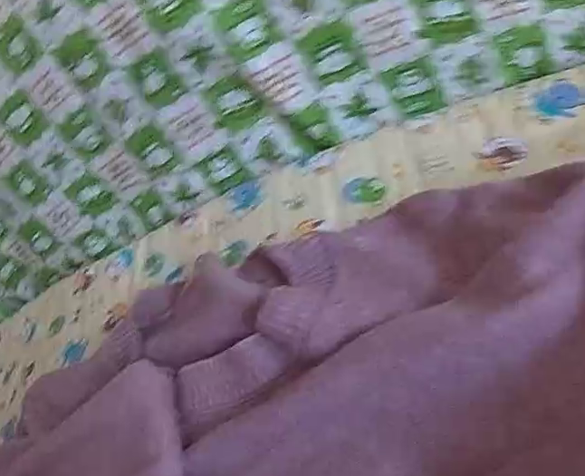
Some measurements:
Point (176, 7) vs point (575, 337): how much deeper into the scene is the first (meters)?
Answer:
0.149
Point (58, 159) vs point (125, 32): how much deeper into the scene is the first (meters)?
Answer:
0.078
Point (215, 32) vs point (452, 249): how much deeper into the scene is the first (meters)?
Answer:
0.088
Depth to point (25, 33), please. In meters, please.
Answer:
0.376
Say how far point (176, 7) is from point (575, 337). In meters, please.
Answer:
0.322
